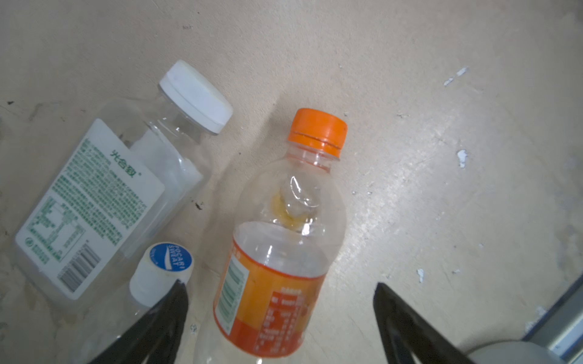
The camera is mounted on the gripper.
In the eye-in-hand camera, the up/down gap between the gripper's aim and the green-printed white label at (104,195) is three centimetres up.
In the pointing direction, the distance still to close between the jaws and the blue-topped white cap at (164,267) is two centimetres.
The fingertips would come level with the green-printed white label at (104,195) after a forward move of four centimetres.
